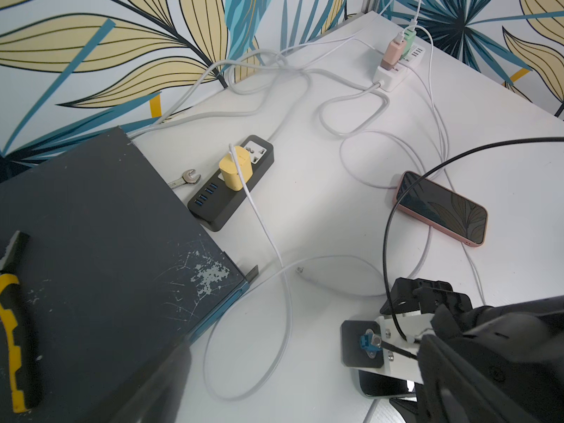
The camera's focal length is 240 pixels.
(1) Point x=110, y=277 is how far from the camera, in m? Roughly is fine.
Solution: roughly 0.28 m
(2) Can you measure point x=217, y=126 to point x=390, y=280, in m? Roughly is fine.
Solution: roughly 0.39 m
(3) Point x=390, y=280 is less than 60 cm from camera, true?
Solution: yes
